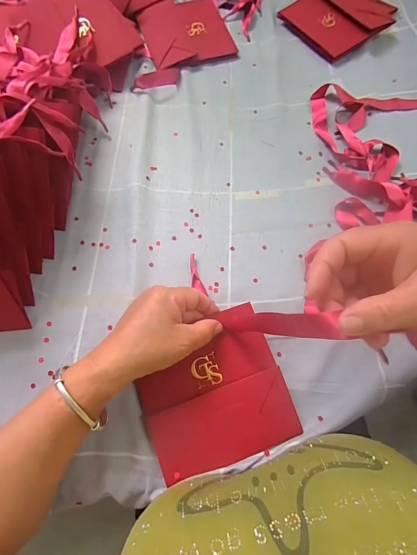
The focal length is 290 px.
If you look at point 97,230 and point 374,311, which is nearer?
point 374,311

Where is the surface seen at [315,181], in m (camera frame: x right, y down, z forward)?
(0.147, -0.132, 0.404)

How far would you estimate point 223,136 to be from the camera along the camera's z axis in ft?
1.414

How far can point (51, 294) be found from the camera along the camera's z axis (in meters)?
0.334

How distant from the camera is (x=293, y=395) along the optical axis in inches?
11.58

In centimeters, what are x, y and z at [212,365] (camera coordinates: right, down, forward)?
(0.4, 8.8, 28.9)

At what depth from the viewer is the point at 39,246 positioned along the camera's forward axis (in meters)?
0.329

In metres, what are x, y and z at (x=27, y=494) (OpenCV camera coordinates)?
(-0.136, 0.164, 0.214)

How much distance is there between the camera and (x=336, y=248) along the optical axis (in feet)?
0.640

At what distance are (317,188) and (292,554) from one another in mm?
381

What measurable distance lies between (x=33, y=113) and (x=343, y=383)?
42.6cm

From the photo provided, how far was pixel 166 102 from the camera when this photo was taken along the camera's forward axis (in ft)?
1.480

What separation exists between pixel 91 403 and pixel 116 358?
3.9 centimetres

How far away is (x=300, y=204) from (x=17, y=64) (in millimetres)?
394

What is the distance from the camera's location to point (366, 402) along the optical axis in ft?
0.966

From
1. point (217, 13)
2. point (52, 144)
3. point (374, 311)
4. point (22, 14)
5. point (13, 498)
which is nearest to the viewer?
point (374, 311)

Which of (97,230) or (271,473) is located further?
(97,230)

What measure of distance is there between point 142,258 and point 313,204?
23.4 centimetres

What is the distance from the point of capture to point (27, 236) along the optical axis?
31.0 cm

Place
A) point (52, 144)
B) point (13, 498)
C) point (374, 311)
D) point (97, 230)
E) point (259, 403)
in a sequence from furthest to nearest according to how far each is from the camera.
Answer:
point (97, 230) > point (52, 144) > point (259, 403) > point (13, 498) > point (374, 311)

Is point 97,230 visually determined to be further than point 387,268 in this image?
Yes

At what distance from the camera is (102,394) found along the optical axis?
0.747 feet

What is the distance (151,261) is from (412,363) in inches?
12.29
